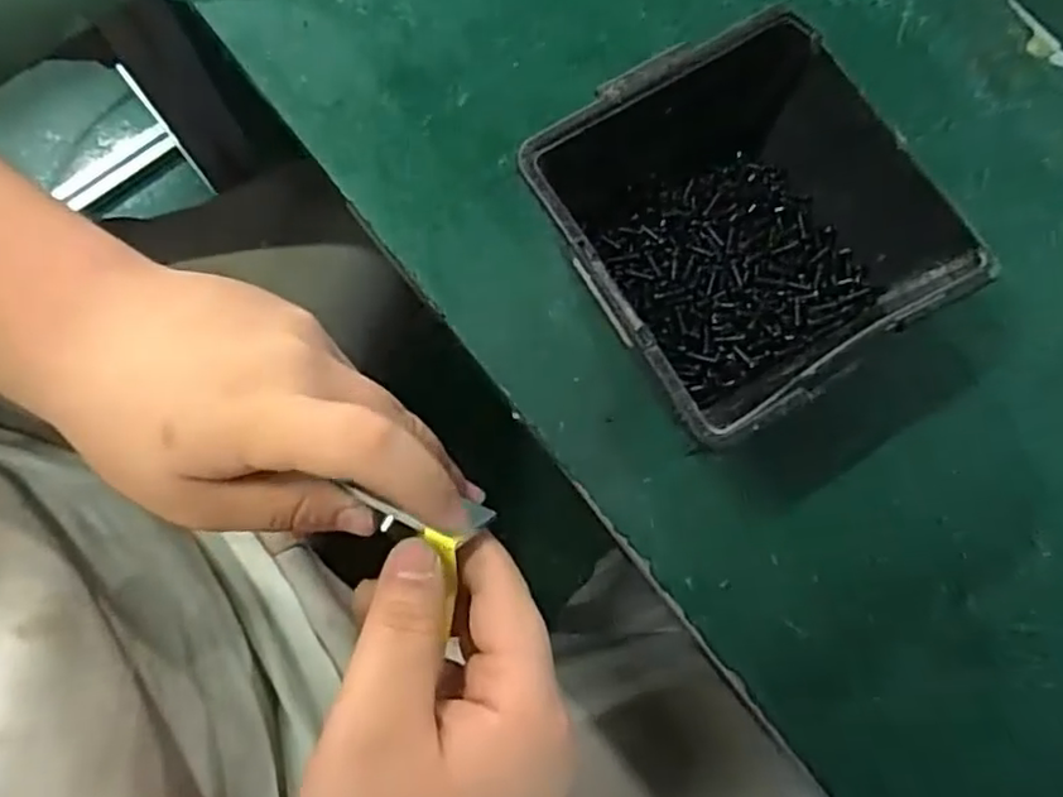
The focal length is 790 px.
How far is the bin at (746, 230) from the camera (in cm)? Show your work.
Edges: (637, 67), (840, 373)
Physical span ~ 13.3 cm
Span in the image = sqrt((840 - 637)**2 + (373 - 67)**2) = 367 px
Distance from the camera = focal length * physical span / span in the image = 790 * 13.3 / 367 = 28.6 cm
